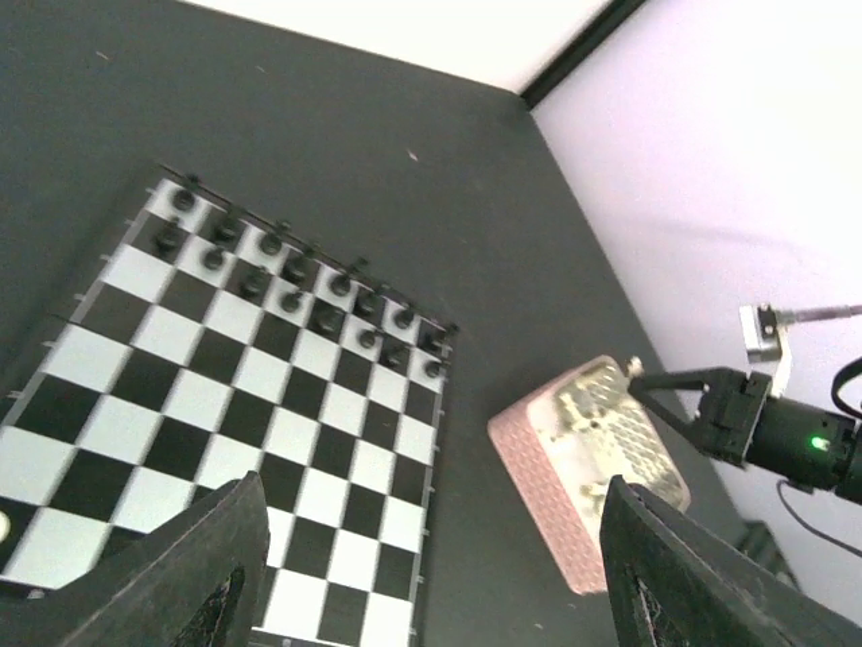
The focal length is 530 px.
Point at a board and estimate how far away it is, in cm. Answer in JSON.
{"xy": [178, 383], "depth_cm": 31.8}
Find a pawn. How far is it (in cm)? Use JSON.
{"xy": [183, 198], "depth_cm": 36.6}
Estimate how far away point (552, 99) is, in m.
0.858
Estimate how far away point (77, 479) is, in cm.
26.8
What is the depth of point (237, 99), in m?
0.466
